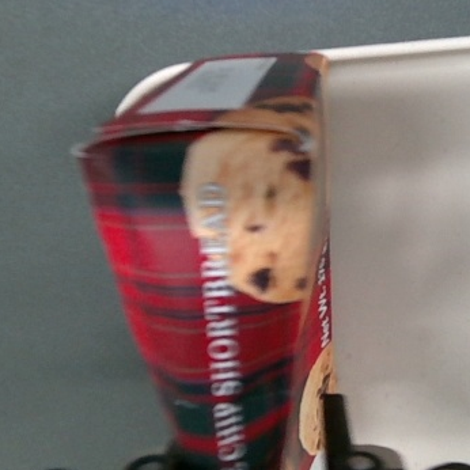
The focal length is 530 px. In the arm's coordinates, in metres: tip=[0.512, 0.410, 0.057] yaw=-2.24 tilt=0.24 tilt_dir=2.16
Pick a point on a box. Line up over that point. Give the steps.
Box: pixel (231, 307)
Spot straight below the gripper: (263, 414)
Offset right in the picture: about 0.003 m
Offset up in the picture: about 0.064 m
Picture right, in the arm's axes = (cos(yaw), sin(yaw)) = (cos(-2.24), sin(-2.24)) = (-0.620, -0.784)
Picture up, in the arm's axes = (-sin(yaw), cos(yaw)) = (0.784, -0.620)
Move = offset right * picture right + offset up * picture up = 0.003 * (-0.620, -0.784) + 0.064 * (0.784, -0.620) = (0.048, -0.042) m
Target = tip + move = (0.512, 0.410) + (0.048, -0.042) = (0.560, 0.368) m
Length of the move = sqrt(0.048^2 + (-0.042)^2) = 0.064 m
Lined up already (within 0.02 m)? 0.064 >= 0.02, so no
